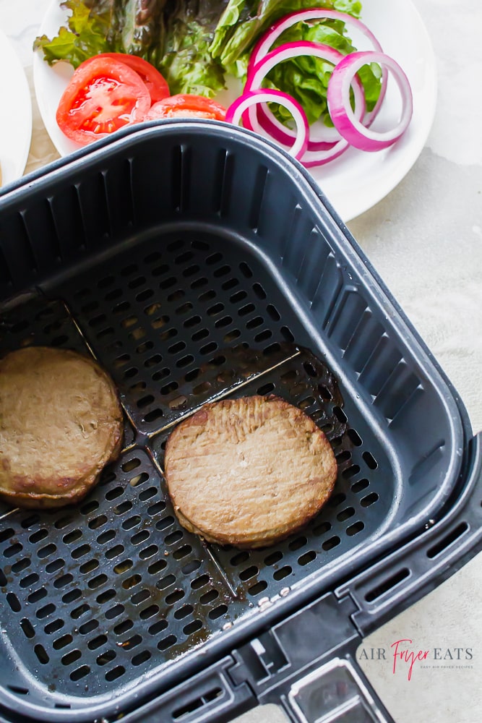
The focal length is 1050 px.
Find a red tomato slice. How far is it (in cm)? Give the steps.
Position in the image: (101, 100)
Endpoints: (58, 126), (139, 76)
Apparent size = sqrt((139 - 58)**2 + (126 - 76)**2) = 95 px
True size ~ 5.9 cm
Depth = focal length * true size / apparent size = 1050 * 5.9 / 95 = 65.2 cm
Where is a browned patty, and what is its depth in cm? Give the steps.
Position in the image: (248, 471)
Endpoints: (166, 479), (335, 462)
Apparent size = sqrt((335 - 166)**2 + (479 - 462)**2) = 170 px
True size ~ 9.3 cm
Depth = focal length * true size / apparent size = 1050 * 9.3 / 170 = 57.4 cm
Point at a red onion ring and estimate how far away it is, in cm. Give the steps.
Position in the image: (304, 18)
Endpoints: (272, 25), (382, 100)
Apparent size = sqrt((382 - 272)**2 + (100 - 25)**2) = 133 px
True size ~ 8.6 cm
Depth = focal length * true size / apparent size = 1050 * 8.6 / 133 = 67.9 cm
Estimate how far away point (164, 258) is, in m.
0.617
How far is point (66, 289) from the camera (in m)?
0.608
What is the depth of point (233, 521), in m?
0.561
